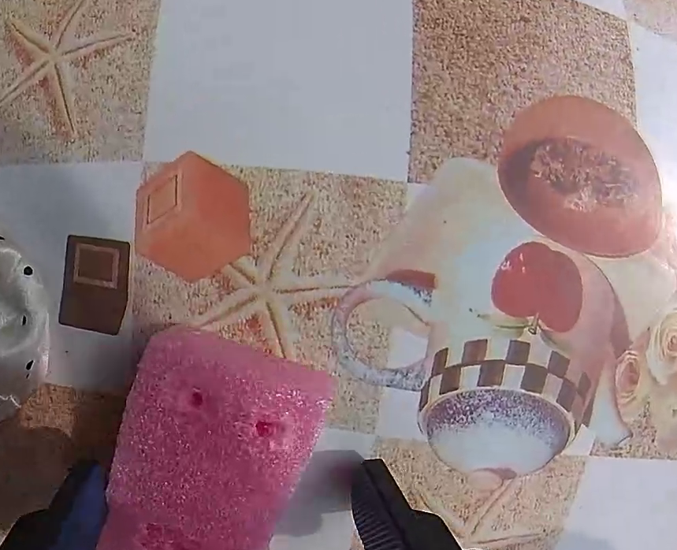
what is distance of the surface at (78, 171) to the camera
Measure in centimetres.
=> 11.4 centimetres
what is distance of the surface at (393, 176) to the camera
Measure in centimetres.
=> 11.5 centimetres
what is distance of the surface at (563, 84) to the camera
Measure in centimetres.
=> 11.4 centimetres
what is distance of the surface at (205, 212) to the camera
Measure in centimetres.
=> 11.6 centimetres
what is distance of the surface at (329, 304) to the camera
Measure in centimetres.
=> 11.7 centimetres
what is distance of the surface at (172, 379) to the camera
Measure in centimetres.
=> 9.9 centimetres
